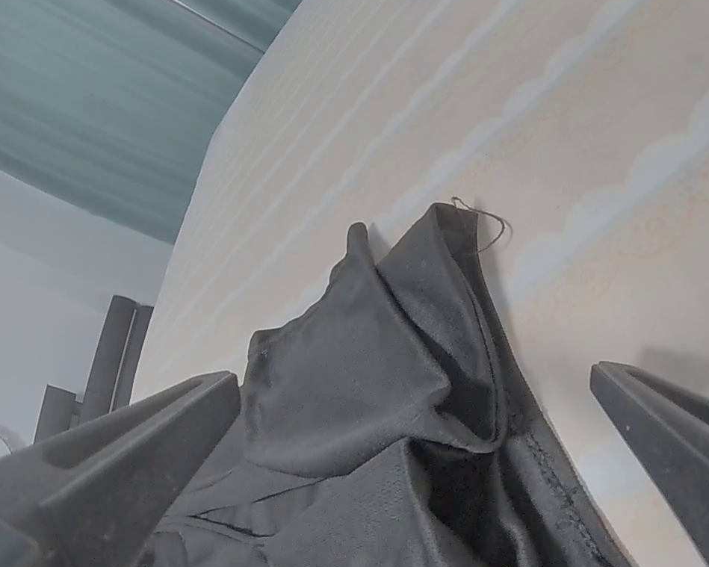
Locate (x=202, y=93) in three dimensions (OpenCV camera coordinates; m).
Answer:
(-0.732, -0.838, 1.615)

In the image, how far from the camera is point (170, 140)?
6.022ft

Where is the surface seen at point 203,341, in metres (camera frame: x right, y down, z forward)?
(-0.191, 0.078, 0.496)

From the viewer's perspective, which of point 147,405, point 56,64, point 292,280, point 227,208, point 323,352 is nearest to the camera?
point 147,405

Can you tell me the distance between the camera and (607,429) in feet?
0.332

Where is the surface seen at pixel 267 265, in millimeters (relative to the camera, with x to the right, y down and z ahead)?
(-83, -15, 376)

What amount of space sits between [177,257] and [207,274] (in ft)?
1.673

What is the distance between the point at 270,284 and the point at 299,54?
0.526 metres

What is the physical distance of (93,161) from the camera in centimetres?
192.6

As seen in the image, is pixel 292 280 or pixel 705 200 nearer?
pixel 705 200

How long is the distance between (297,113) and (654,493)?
51.5 cm

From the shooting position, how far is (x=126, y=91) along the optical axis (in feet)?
5.156

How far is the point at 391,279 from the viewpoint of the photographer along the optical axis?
177mm

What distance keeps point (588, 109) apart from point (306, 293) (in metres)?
0.218

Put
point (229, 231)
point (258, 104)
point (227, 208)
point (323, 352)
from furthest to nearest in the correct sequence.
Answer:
point (258, 104) → point (227, 208) → point (229, 231) → point (323, 352)

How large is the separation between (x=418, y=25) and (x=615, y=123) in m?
0.219

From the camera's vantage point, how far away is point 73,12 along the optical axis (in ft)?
3.958

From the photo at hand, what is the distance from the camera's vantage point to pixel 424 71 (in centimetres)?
23.8

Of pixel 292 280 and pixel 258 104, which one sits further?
pixel 258 104

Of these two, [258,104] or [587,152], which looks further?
[258,104]

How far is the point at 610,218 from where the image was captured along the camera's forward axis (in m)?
0.113

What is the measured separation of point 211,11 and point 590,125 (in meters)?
1.674

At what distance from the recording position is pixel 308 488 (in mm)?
206
